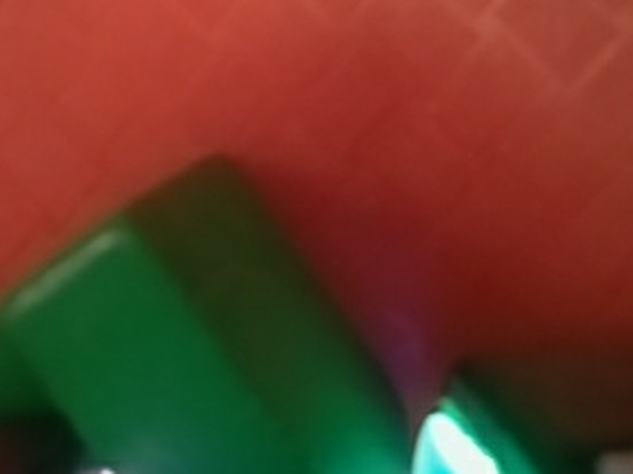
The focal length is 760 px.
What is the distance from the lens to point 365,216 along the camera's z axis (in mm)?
68

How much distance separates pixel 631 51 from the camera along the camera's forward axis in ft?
0.21

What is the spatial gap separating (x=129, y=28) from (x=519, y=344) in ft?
0.15

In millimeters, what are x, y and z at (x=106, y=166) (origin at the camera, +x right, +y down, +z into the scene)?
(-19, -6, 68)

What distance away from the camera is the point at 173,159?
0.07 meters

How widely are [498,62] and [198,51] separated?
0.085ft

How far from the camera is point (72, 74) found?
0.216ft

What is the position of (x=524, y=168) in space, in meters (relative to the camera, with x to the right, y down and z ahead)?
(0.018, -0.006, 0.067)

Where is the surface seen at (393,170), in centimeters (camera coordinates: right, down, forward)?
(0.7, -0.6, 6.7)

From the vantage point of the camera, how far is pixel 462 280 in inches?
2.72

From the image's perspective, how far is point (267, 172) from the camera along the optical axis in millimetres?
68

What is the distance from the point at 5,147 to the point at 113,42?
14 millimetres

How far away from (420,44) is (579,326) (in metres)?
0.03

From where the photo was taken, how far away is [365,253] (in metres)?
0.07

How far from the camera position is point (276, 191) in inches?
2.68

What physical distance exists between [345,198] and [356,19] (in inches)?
0.62

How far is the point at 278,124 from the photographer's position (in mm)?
66
